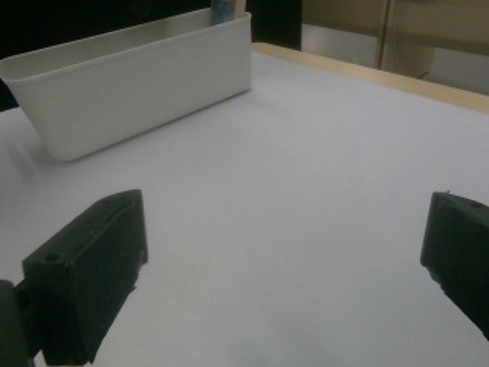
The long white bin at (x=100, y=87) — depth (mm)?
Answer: ~331 millimetres
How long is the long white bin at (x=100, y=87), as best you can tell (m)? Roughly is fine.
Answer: ~0.26 metres
